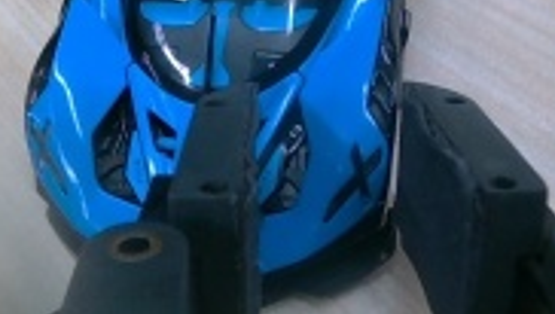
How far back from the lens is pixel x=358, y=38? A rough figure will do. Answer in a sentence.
The picture puts pixel x=358, y=38 at a depth of 4 in.

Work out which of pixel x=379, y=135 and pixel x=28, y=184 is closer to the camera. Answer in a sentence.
Between pixel x=379, y=135 and pixel x=28, y=184, the one more in the foreground is pixel x=379, y=135.

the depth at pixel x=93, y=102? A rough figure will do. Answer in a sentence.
Measured from the camera, pixel x=93, y=102 is 4 in away.

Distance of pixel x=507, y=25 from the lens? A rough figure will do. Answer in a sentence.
In camera coordinates, pixel x=507, y=25 has a depth of 5 in.

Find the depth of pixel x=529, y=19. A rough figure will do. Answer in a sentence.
By my estimate, pixel x=529, y=19 is 5 in from the camera.

